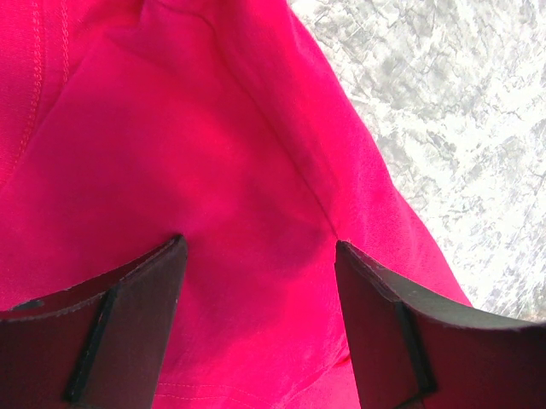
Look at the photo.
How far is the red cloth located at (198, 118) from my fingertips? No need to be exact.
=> 0.06 metres.
